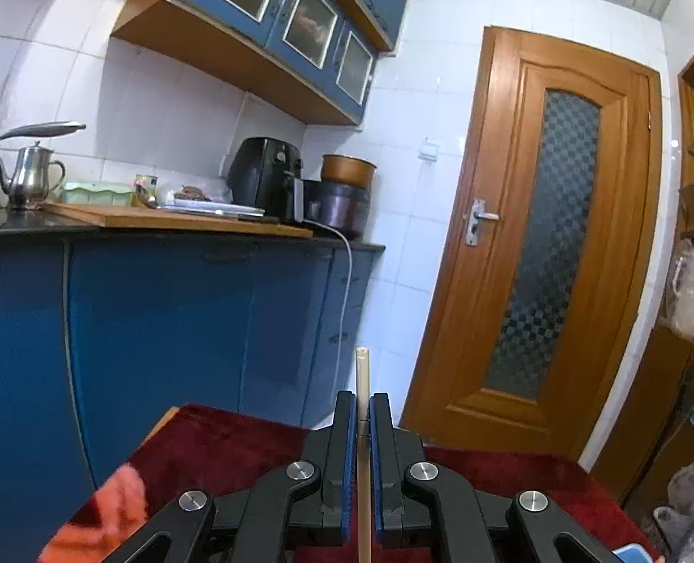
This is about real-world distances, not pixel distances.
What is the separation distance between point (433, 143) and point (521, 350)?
939 millimetres

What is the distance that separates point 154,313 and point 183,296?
2.96 inches

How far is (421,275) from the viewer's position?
57.04 inches

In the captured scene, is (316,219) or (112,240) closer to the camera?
(112,240)

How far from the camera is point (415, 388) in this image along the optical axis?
4.666 feet

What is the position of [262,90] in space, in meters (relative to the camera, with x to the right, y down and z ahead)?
(-0.334, -0.750, 1.190)

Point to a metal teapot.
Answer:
(29, 176)

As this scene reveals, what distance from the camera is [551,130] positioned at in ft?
3.697

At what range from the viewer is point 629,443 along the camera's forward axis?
0.825 m

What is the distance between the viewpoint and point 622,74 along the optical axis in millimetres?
964

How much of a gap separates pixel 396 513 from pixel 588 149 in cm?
151.3

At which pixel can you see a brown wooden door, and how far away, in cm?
(549, 247), 117.8 cm

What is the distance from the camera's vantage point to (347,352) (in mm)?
1509

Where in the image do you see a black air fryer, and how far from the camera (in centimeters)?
(267, 173), 105.1 centimeters

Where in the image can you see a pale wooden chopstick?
[363,467]

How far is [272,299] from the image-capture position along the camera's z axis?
3.021ft

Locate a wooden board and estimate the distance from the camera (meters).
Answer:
(170, 218), 0.522 meters

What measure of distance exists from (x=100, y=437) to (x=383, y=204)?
1347 mm

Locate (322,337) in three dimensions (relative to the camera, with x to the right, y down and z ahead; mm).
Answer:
(-89, 201, 1247)

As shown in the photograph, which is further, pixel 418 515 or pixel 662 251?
pixel 662 251

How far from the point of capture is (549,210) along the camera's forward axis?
116.7 centimetres

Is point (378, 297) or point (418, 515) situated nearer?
point (418, 515)
